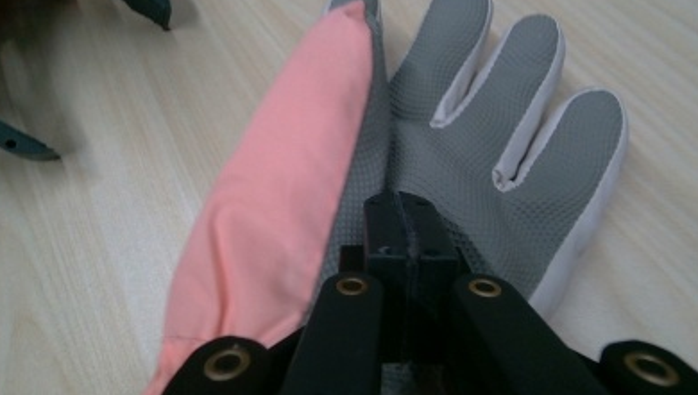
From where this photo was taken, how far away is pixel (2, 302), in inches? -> Around 5.9 inches.
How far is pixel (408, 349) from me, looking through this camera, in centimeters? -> 7.9 centimeters or so.
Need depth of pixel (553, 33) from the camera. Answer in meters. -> Maybe 0.127 meters.
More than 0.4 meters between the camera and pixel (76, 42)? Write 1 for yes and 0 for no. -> 0
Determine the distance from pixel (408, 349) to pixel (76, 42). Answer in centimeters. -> Approximately 22.6 centimeters.
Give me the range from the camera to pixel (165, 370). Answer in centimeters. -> Approximately 11.7 centimeters.
